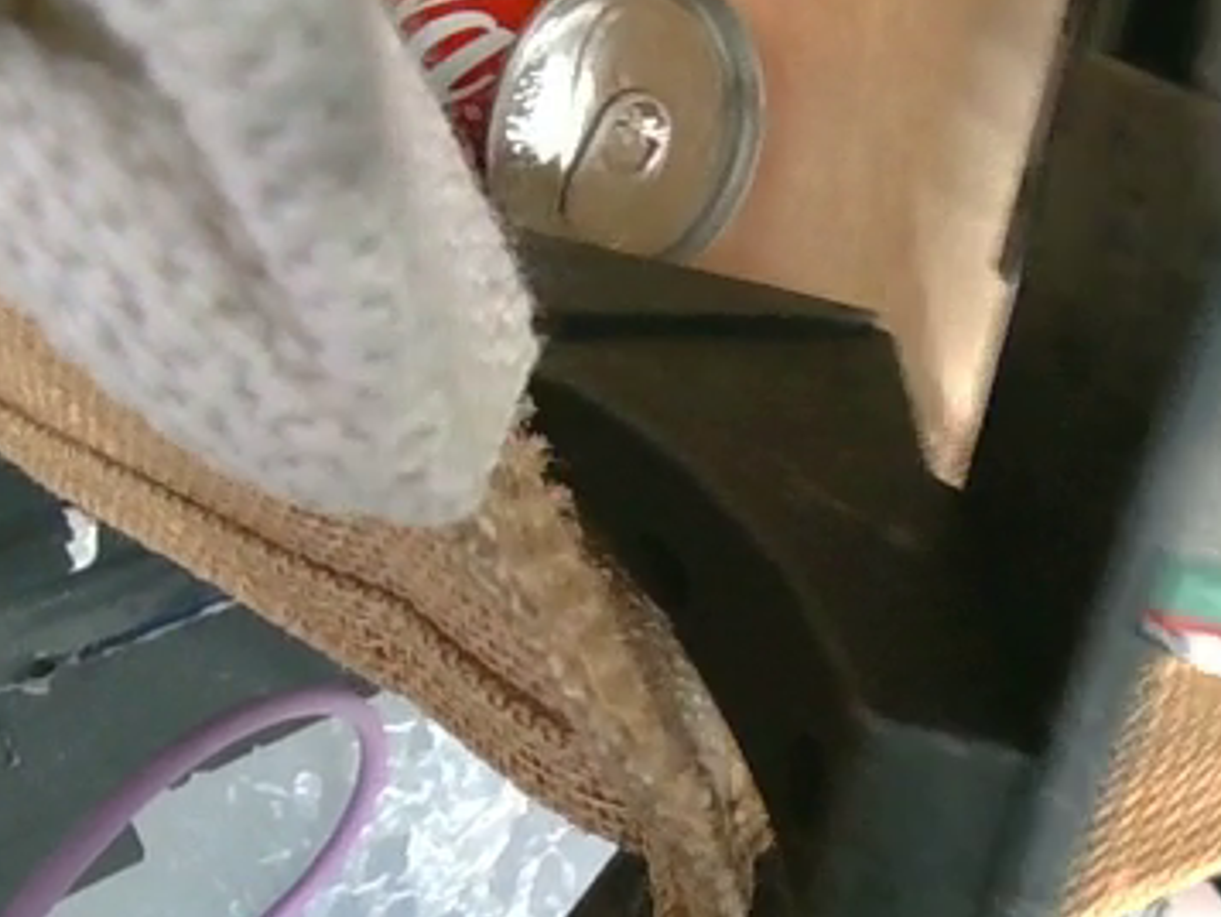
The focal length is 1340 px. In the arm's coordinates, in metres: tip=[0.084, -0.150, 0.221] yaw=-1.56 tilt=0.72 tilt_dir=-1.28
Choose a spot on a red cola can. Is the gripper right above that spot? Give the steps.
Red cola can: pixel (593, 70)
Where the gripper would land: (101, 273)
Offset right in the picture ≈ 0.053 m
Offset up in the picture ≈ 0.054 m
Picture right, in the arm's axes = (cos(yaw), sin(yaw)) = (cos(-1.56), sin(-1.56)) = (0.011, -1.000)
Picture up, in the arm's axes = (-sin(yaw), cos(yaw)) = (1.000, 0.011)
Move = offset right * picture right + offset up * picture up = 0.053 * (0.011, -1.000) + 0.054 * (1.000, 0.011) = (0.055, -0.052) m
Goal = tip + move = (0.084, -0.150) + (0.055, -0.052) = (0.139, -0.202) m
Distance to move = sqrt(0.055^2 + (-0.052)^2) = 0.076 m
Lined up (within 0.02 m)? 0.076 >= 0.02, so no
